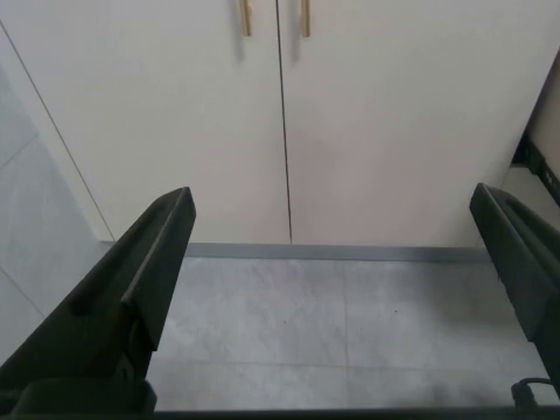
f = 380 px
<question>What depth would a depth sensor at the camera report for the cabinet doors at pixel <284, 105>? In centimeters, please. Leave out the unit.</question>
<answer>62.8</answer>
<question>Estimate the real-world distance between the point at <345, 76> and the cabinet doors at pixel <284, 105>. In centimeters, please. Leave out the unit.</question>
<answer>11.0</answer>
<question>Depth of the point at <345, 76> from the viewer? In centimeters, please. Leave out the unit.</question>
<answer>58.4</answer>
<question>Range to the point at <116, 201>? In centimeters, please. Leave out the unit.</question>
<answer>80.8</answer>
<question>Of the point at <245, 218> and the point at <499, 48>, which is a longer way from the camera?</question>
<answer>point at <245, 218></answer>
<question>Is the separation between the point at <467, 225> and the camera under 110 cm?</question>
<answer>yes</answer>
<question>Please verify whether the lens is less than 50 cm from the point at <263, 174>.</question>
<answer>no</answer>
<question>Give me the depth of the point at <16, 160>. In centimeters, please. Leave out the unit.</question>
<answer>66.1</answer>
